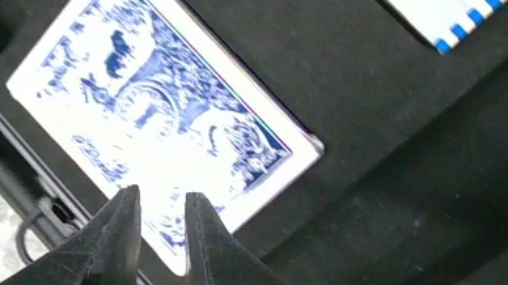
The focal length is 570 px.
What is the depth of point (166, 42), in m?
0.18
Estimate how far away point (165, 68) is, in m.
0.18
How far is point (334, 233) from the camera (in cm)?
19.8
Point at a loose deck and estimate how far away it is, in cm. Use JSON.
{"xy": [159, 106], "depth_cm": 18.1}
